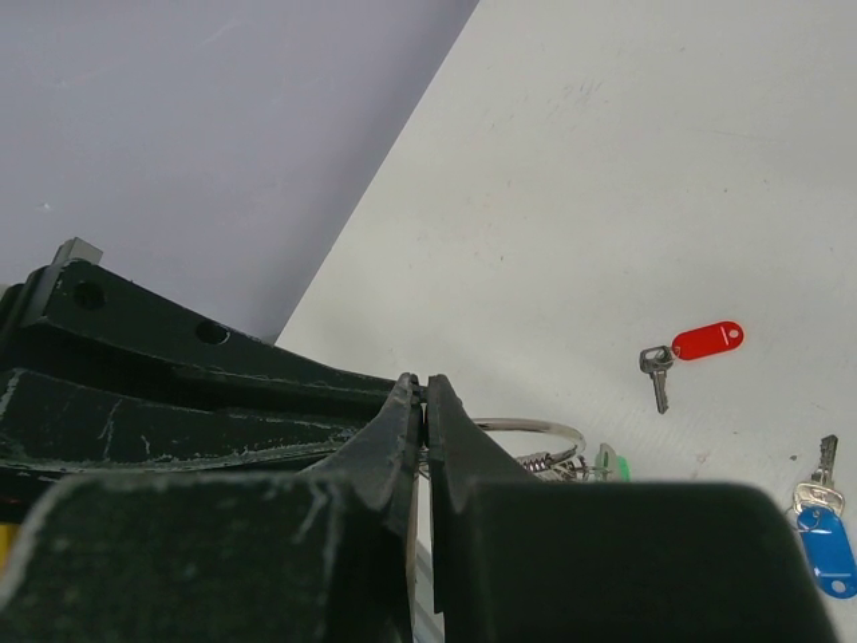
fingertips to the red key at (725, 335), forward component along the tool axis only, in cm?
15.4 cm
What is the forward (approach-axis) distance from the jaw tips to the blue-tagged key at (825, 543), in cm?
1.2 cm
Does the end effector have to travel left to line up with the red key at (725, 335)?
no
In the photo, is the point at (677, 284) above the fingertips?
yes
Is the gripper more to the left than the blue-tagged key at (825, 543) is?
yes
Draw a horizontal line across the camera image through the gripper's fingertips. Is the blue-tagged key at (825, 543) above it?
no
